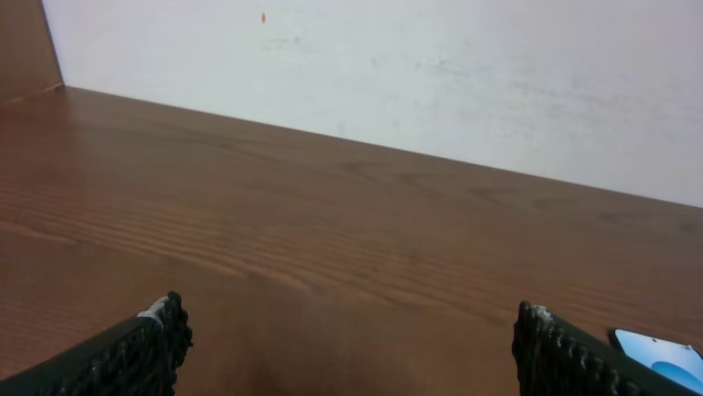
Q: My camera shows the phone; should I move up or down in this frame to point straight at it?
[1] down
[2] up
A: [1]
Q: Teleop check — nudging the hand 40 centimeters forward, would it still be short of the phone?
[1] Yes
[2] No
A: [2]
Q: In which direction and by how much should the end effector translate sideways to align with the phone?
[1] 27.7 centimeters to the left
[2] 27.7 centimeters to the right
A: [2]
